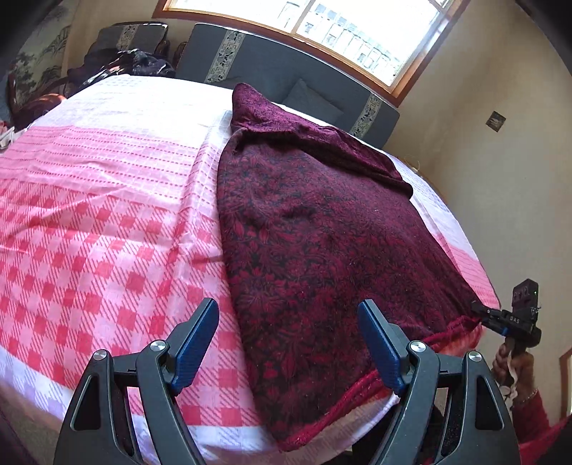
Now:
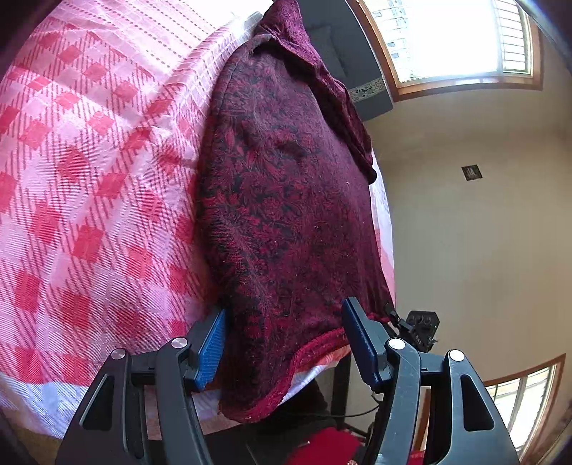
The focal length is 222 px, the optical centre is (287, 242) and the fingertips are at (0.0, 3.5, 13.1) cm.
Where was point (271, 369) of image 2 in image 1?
[310, 399]
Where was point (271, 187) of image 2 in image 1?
[290, 251]
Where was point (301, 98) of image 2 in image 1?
[296, 164]
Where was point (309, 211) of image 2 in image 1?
[338, 254]
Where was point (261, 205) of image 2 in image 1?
[284, 268]
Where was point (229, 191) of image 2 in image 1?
[250, 267]
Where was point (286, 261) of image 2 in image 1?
[317, 305]
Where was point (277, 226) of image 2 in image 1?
[303, 280]
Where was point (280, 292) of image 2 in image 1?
[316, 332]
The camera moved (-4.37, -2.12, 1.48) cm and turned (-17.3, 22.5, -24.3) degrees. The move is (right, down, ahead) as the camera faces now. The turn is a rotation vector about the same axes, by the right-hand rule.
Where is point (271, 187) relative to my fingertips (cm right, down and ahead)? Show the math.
In image 1: (290, 251)
Lens distortion: small
Without the rotation = (290, 251) rotated by (17.3, -22.5, 24.3) degrees = (210, 162)
Disparity in x = 210 − 271 = -61 px
Pixels from centre = 210 − 287 = -77 px
Depth = (focal length × move right − pixels from centre × move ahead) ÷ disparity = (222 × (-4.37) − (-77) × 1.48) ÷ (-61) = (-970.14 − (-113.96)) ÷ (-61) = -856.18 ÷ (-61) = 14.0 cm
Right of the camera = (x − centre x) × depth ÷ focal length = (271 − 287) × 14.0 ÷ 222 = -1.0 cm
Down from the camera = (y − centre y) × depth ÷ focal length = (187 − 242) × 14.0 ÷ 222 = -3.5 cm
Offset = (right, down, depth) − fingertips = (-1.0, -3.5, 14.0) − (0.0, 3.5, 13.1) = (-1.0, -7.0, 0.9) cm
Would closing now pinch that exact spot? no
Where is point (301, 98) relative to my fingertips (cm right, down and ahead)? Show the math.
In image 1: (296, 164)
Lens distortion: large, but it has little effect on this depth
Without the rotation = (296, 164) rotated by (17.3, -22.5, 24.3) degrees = (257, 67)
Disparity in x = 257 − 301 = -44 px
Pixels from centre = 257 − 287 = -30 px
Depth = (focal length × move right − pixels from centre × move ahead) ÷ disparity = (222 × (-4.37) − (-30) × 1.48) ÷ (-44) = (-970.14 − (-44.4)) ÷ (-44) = -925.74 ÷ (-44) = 21.0 cm
Right of the camera ≈ 1.5 cm
Down from the camera ≈ -16.0 cm
Offset = (right, down, depth) − fingertips = (1.5, -16.0, 21.0) − (0.0, 3.5, 13.1) = (1.5, -19.5, 7.9) cm
Would closing now pinch that exact spot? no
